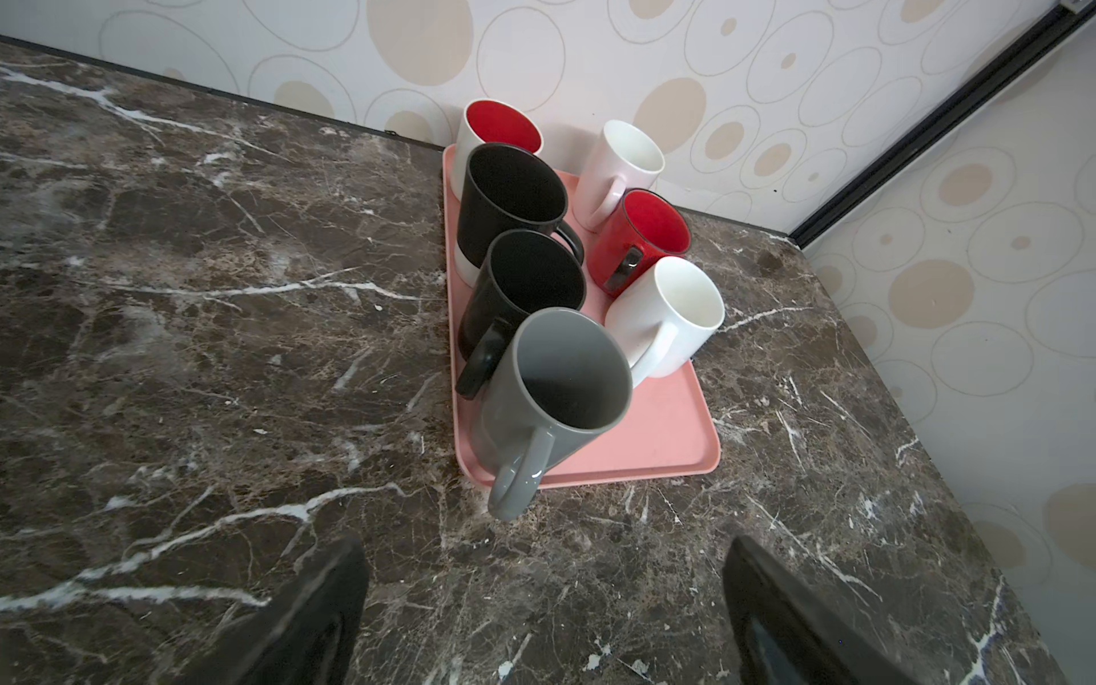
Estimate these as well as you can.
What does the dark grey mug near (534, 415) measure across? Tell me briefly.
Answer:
Best guess: 6.5 cm.
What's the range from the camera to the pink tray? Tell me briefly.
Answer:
I'd estimate 37.5 cm.
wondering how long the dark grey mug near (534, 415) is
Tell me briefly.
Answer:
I'd say 12.6 cm.
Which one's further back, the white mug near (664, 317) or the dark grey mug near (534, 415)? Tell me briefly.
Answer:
The farther one is the white mug.
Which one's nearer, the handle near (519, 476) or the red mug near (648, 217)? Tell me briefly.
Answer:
The handle is the nearer one.
